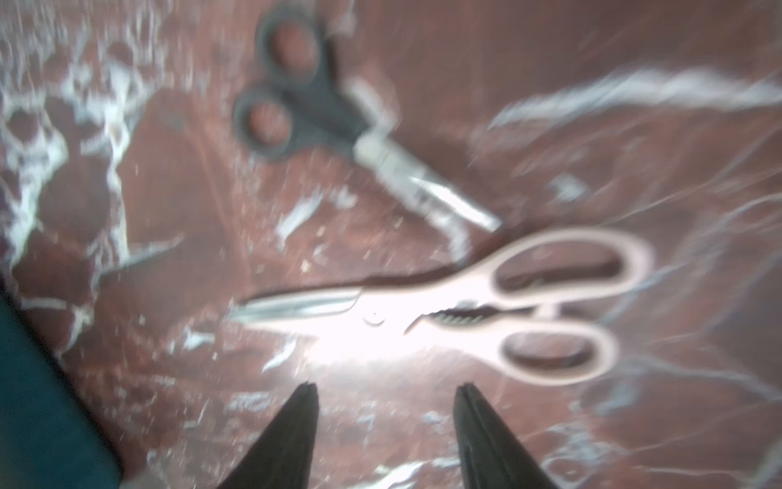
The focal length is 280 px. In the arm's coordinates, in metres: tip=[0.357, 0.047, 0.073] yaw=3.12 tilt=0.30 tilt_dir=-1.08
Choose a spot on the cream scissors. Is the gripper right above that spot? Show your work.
Cream scissors: pixel (354, 313)
Where the gripper would land: (400, 322)
Gap right in the picture: about -0.025 m
Gap up in the picture: about 0.002 m
Picture right, in the arm's axes = (cos(yaw), sin(yaw)) = (cos(3.12), sin(3.12)) = (-1.000, 0.022)
Picture up, in the arm's axes = (-sin(yaw), cos(yaw)) = (-0.022, -1.000)
Move = gap right * picture right + gap up * picture up = -0.025 * (-1.000, 0.022) + 0.002 * (-0.022, -1.000) = (0.025, -0.003) m
New position = tip + move = (0.357, 0.047) + (0.025, -0.003) = (0.382, 0.044) m
Length of the move = sqrt(0.025^2 + (-0.003)^2) = 0.025 m
Lined up (within 0.02 m)? 0.025 >= 0.02, so no
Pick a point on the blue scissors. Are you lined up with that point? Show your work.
Blue scissors: pixel (327, 123)
Where the gripper would land: (400, 322)
Gap right in the picture: about -0.036 m
Gap up in the picture: about 0.092 m
Picture right, in the arm's axes = (cos(yaw), sin(yaw)) = (cos(3.12), sin(3.12)) = (-1.000, 0.022)
Picture up, in the arm's axes = (-sin(yaw), cos(yaw)) = (-0.022, -1.000)
Move = gap right * picture right + gap up * picture up = -0.036 * (-1.000, 0.022) + 0.092 * (-0.022, -1.000) = (0.034, -0.093) m
New position = tip + move = (0.357, 0.047) + (0.034, -0.093) = (0.391, -0.046) m
Length of the move = sqrt(0.034^2 + (-0.093)^2) = 0.099 m
Lined up (within 0.02 m)? 0.099 >= 0.02, so no
